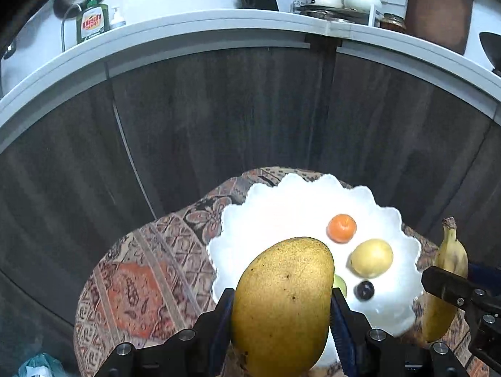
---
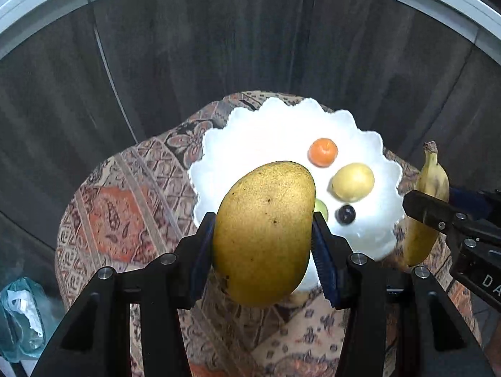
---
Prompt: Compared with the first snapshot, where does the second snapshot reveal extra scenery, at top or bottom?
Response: bottom

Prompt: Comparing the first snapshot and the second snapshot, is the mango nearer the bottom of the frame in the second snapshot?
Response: no

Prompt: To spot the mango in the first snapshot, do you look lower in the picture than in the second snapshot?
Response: yes

